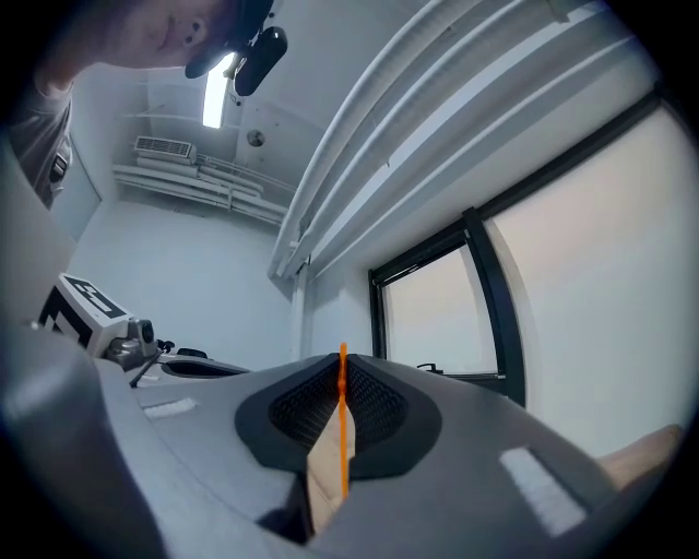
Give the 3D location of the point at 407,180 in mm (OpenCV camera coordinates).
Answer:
(333, -565, 851)

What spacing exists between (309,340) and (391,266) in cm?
110.2

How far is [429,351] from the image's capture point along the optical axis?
2.891 feet

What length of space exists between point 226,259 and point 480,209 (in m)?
2.40

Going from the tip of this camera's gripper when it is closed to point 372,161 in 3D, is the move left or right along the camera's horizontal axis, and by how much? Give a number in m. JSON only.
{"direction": "right", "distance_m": 0.119}

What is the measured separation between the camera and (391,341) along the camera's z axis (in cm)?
114.9

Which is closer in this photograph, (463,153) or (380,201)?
(463,153)

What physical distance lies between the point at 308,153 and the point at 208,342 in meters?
2.39

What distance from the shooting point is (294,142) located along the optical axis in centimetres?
155.1

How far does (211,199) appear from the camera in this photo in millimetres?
1514

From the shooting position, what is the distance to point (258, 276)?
1858 millimetres

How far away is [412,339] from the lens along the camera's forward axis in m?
1.00

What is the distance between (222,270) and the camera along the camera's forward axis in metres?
1.64

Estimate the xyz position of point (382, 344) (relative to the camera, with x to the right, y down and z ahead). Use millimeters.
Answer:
(238, 494, 1161)

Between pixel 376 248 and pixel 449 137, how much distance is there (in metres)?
0.79

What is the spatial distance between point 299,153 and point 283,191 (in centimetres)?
58.1

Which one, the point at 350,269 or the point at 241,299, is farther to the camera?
the point at 241,299

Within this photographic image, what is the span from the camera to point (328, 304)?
1483 millimetres

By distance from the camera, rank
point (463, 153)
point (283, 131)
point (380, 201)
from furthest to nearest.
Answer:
point (283, 131)
point (380, 201)
point (463, 153)

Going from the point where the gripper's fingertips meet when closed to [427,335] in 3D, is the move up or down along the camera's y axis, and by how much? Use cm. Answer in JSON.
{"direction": "down", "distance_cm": 29.8}

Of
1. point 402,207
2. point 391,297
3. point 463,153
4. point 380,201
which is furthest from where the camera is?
point 391,297

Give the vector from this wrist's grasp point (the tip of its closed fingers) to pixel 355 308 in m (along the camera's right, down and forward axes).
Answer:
(0.044, 0.180, 1.134)

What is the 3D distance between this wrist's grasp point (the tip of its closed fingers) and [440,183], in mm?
879

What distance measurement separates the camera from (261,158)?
168.5cm

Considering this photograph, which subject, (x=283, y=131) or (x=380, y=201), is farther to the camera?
(x=283, y=131)

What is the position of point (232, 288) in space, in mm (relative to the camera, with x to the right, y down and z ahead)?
(-1348, 125, 1644)

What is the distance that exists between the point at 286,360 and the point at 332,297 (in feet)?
3.26
